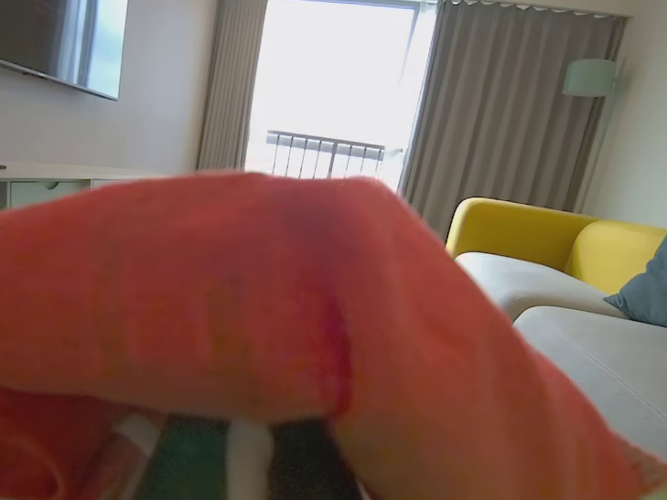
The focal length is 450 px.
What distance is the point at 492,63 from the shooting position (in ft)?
10.435

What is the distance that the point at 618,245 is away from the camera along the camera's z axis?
82.87 inches

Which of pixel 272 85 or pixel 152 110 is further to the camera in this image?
pixel 272 85

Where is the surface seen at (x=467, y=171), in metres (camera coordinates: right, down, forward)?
(0.891, -0.534, 3.281)

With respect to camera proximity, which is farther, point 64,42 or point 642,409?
point 64,42

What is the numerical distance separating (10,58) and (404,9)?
2.691 m

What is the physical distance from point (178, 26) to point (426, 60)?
5.482 feet

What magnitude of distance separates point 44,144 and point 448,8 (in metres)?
2.695

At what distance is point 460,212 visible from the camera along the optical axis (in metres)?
2.730

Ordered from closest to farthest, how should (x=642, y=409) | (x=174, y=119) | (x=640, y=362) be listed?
1. (x=642, y=409)
2. (x=640, y=362)
3. (x=174, y=119)

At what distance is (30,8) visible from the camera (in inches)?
56.35

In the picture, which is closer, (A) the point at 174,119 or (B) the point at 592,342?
(B) the point at 592,342

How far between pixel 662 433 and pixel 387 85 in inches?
115.33

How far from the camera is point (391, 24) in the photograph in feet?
10.856

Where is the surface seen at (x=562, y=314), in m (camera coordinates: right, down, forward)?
(0.641, 0.184, 1.438)

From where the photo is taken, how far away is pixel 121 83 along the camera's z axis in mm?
2176

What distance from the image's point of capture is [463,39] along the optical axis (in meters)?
3.174

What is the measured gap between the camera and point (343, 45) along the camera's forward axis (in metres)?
3.342

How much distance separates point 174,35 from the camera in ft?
8.658

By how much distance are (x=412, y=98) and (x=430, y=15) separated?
55.1cm

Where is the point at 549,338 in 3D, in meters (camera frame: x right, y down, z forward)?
(0.567, 0.237, 1.346)

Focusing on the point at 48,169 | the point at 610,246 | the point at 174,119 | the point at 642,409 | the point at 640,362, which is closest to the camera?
the point at 642,409

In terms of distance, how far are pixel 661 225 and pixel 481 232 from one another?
0.766 meters
